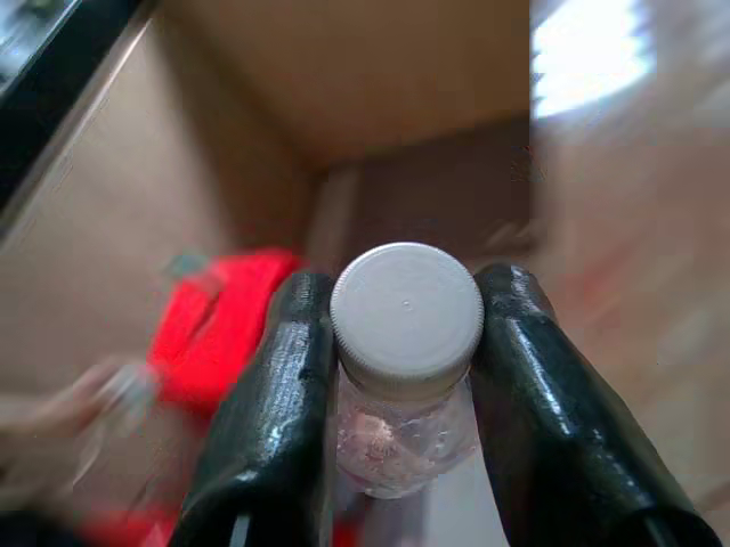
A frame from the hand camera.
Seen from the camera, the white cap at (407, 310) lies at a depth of 8.3 centimeters.
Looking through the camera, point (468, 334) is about 8.0 centimeters away.
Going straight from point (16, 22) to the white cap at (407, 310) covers 118.1 centimeters.
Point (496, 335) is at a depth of 7.6 centimeters.
